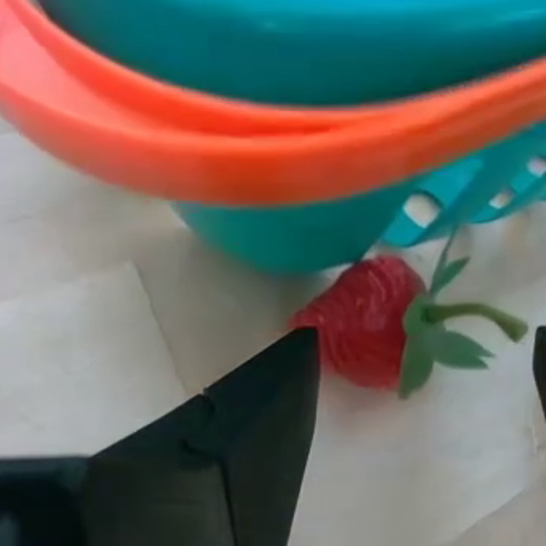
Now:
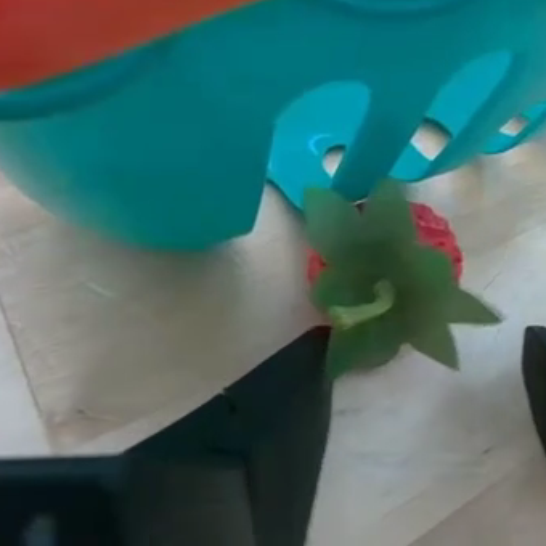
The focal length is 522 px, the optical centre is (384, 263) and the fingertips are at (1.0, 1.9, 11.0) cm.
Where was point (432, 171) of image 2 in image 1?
[497, 216]
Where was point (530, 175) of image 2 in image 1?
out of view
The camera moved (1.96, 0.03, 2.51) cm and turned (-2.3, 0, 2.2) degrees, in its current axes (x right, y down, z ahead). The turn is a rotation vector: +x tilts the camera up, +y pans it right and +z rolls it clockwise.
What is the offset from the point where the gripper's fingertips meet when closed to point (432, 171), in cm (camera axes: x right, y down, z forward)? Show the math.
In image 1: (497, 216)
Lens distortion: small
With the camera's turn undone = (497, 216) rotated by (2.3, 0, -2.2) degrees = (495, 190)
Shift in x = 495 - 432 = 63 px
Pixels from centre = 495 - 384 = 111 px
Depth = (focal length * move right - pixels from centre * move ahead) / shift = (522 * 1.96 - 111 * 2.51) / 63 = (1023.12 - 278.61) / 63 = 744.51 / 63 = 11.8 cm
Right of the camera = (x - centre x) * depth / focal length = (432 - 384) * 11.8 / 522 = 1.1 cm
Down from the camera = (y - centre y) * depth / focal length = (171 - 263) * 11.8 / 522 = -2.1 cm
Offset = (right, down, depth) - fingertips = (1.1, -2.1, 11.8) - (1.0, 1.9, 11.0) = (0.1, -4.0, 0.8) cm
Would closing now pinch that exact spot? no
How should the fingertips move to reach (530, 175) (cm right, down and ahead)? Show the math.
In image 1: out of view, so can't triangulate
Estimated depth ≈ 15.1 cm
Right of the camera = (x - centre x) * depth / focal length = (530 - 384) * 15.1 / 522 = 4.2 cm
Down from the camera = (y - centre y) * depth / focal length = (175 - 263) * 15.1 / 522 = -2.5 cm
Offset = (right, down, depth) - fingertips = (4.2, -2.5, 15.1) - (1.0, 1.9, 11.0) = (3.2, -4.4, 4.1) cm
Would closing now pinch that exact spot? no
